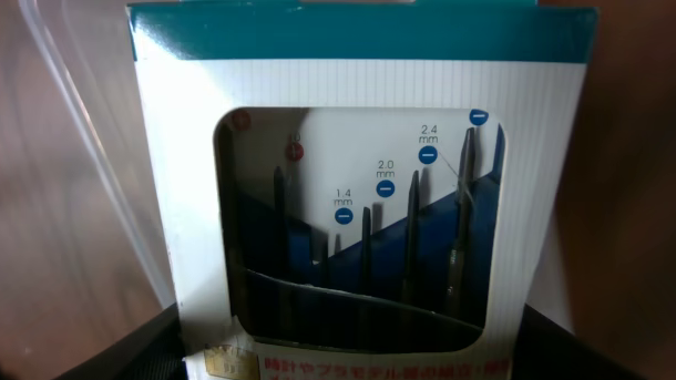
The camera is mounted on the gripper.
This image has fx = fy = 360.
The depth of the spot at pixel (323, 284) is 81 millimeters.
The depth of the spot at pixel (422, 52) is 57 millimeters.
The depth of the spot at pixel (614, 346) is 285 millimeters.
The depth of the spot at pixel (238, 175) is 77 millimeters.
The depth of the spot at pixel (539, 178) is 63 millimeters.
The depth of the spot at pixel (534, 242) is 67 millimeters.
